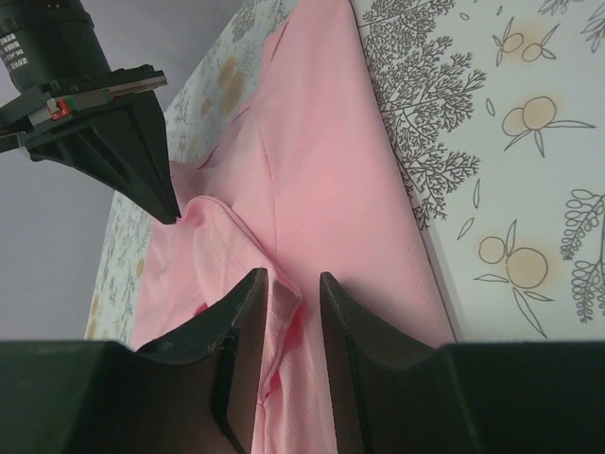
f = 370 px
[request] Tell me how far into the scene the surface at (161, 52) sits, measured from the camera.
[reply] approximately 43.0 centimeters
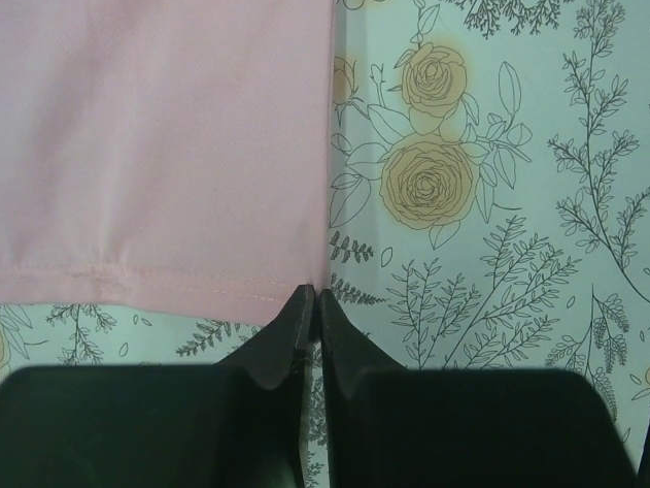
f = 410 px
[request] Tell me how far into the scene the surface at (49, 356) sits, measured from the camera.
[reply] approximately 19.7 centimeters
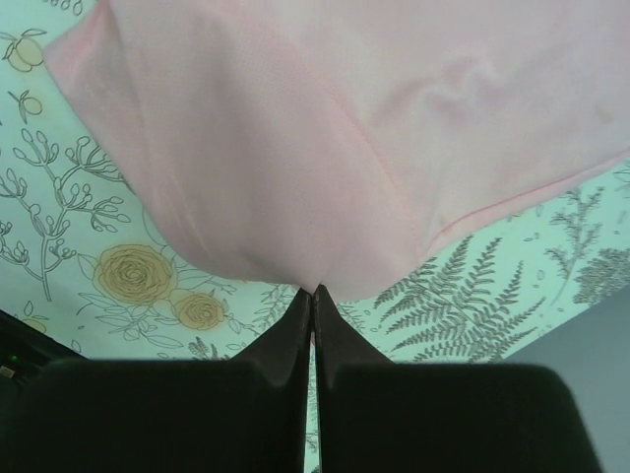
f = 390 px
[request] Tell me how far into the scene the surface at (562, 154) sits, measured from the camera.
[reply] approximately 20.2 centimeters
